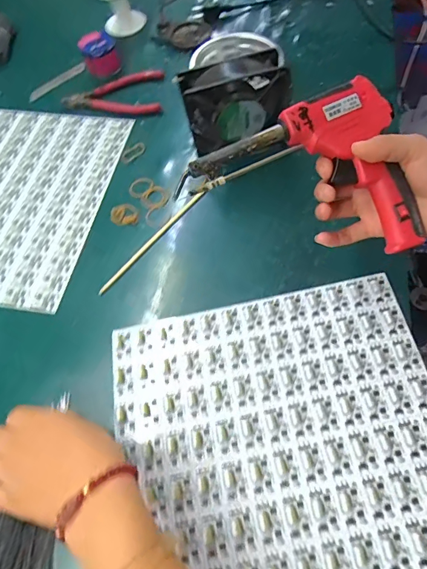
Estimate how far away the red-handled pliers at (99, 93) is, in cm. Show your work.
Opposite edges: (62, 102), (164, 74)
True span across the line of sight ≈ 15.6 cm
Apparent span = √((164 - 62)² + (102 - 74)²) = 106 px
Focal length ≈ 420 px
Distance from the camera = focal length · true span / apparent span = 420 · 15.6 / 106 = 61.8 cm
